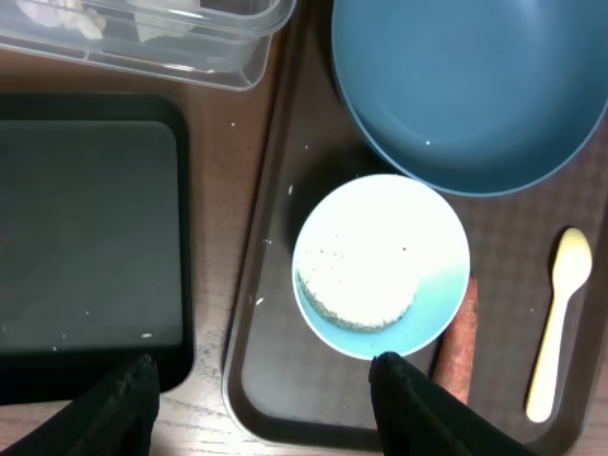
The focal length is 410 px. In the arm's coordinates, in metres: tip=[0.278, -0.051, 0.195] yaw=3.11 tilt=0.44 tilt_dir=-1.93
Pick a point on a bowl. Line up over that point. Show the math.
Bowl: at (386, 210)
Where the gripper would land: (216, 263)
Error right in the image ≈ 0.119 m
Error up in the image ≈ 0.040 m
Image right, in the arm's axes = (cos(yaw), sin(yaw)) = (cos(3.11), sin(3.11)) = (-1.000, 0.032)
Image up, in the arm's axes = (-sin(yaw), cos(yaw)) = (-0.032, -1.000)
Move = error right * image right + error up * image up = 0.119 * (-1.000, 0.032) + 0.040 * (-0.032, -1.000) = (-0.120, -0.036) m
Target = tip + move = (0.278, -0.051) + (-0.120, -0.036) = (0.158, -0.087) m
Distance to move = sqrt((-0.120)^2 + (-0.036)^2) = 0.125 m
Lined up before the move (within 0.02 m)? 0.125 >= 0.02, so no
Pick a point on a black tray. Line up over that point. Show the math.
Black tray: at (23, 190)
Where the gripper would land: (216, 263)
Error right in the image ≈ -0.130 m
Error up in the image ≈ 0.050 m
Image right, in the arm's axes = (cos(yaw), sin(yaw)) = (cos(3.11), sin(3.11)) = (-1.000, 0.032)
Image up, in the arm's axes = (-sin(yaw), cos(yaw)) = (-0.032, -1.000)
Move = error right * image right + error up * image up = -0.130 * (-1.000, 0.032) + 0.050 * (-0.032, -1.000) = (0.128, -0.054) m
Target = tip + move = (0.278, -0.051) + (0.128, -0.054) = (0.406, -0.105) m
Distance to move = sqrt(0.128^2 + (-0.054)^2) = 0.139 m
Lined up before the move (within 0.02 m)? 0.139 >= 0.02, so no
